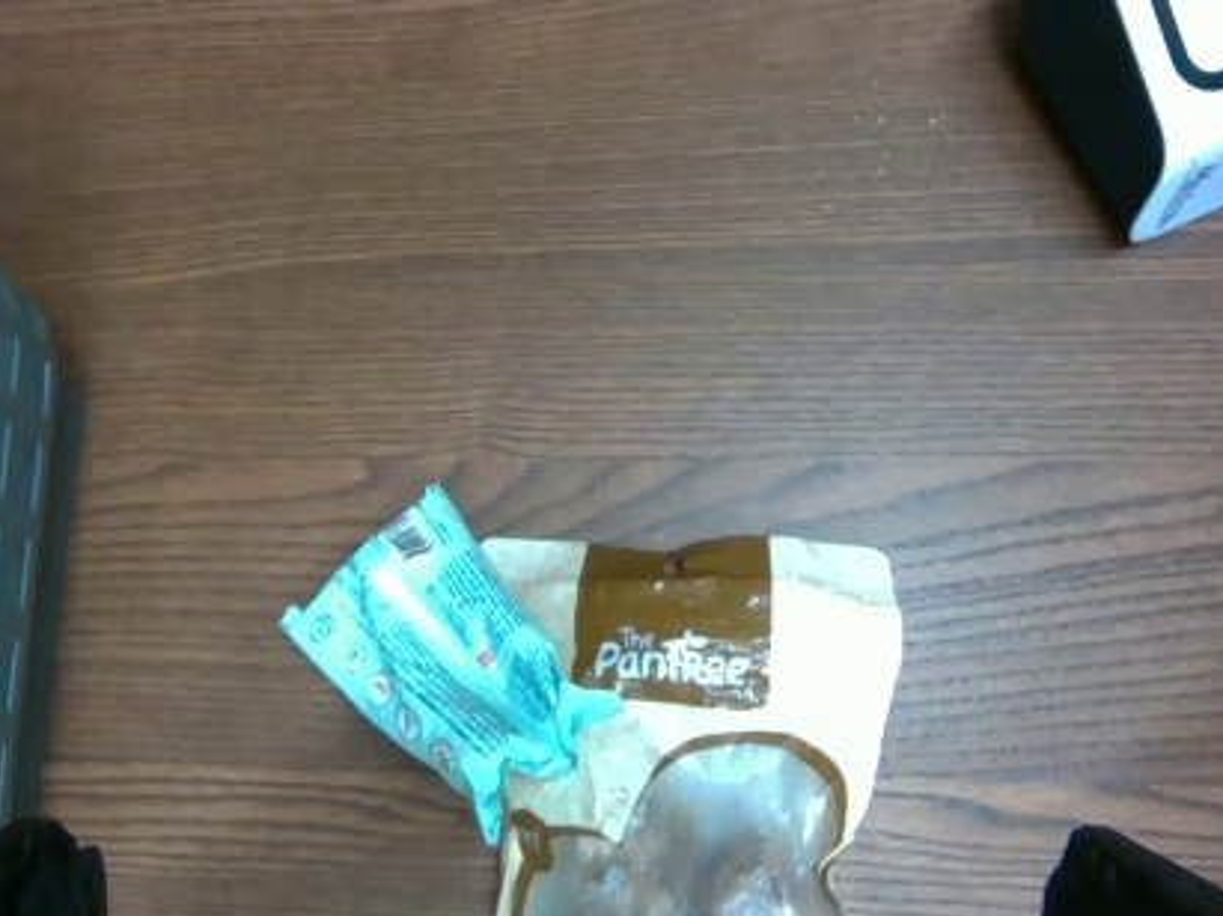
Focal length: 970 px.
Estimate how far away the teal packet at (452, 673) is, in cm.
34.1
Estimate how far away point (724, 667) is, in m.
0.333
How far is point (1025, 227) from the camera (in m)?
0.383
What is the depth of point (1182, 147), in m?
0.325
